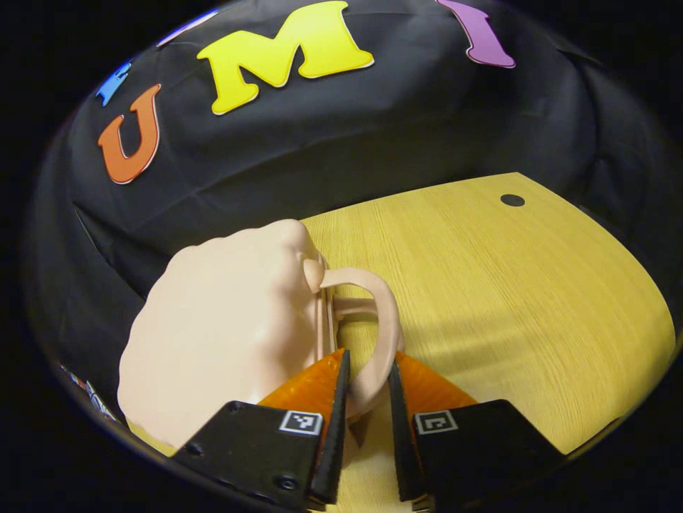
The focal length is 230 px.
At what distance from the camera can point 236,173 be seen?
424 mm

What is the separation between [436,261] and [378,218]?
170 mm

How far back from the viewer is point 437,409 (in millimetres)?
67

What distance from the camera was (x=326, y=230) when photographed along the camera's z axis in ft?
1.490

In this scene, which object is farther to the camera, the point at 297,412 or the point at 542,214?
the point at 542,214

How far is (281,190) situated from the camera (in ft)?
1.524

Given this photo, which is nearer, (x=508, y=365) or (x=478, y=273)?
(x=508, y=365)

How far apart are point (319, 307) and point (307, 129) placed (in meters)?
0.383

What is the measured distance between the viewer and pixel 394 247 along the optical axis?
358 millimetres

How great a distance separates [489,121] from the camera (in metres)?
0.332

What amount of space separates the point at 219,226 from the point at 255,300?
45.4 cm

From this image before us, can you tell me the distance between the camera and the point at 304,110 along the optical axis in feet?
1.126

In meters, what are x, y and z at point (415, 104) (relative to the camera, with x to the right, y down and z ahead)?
(0.132, -0.342, 0.331)

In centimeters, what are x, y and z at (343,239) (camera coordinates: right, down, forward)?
(0.3, -3.7, 41.7)

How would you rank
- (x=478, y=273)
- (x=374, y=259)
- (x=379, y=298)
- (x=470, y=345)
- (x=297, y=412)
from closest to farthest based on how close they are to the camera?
(x=297, y=412) < (x=379, y=298) < (x=470, y=345) < (x=478, y=273) < (x=374, y=259)

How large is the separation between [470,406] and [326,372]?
3.07 inches

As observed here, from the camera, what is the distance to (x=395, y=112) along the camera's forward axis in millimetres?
348

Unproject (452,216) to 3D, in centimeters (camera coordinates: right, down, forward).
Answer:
(20.4, -8.6, 37.5)

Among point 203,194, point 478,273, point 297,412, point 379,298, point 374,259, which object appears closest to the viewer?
point 297,412

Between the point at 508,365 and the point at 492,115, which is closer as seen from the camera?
the point at 508,365

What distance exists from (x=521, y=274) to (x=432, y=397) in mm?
264

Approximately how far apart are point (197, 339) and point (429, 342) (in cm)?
22.9

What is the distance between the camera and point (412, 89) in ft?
1.006
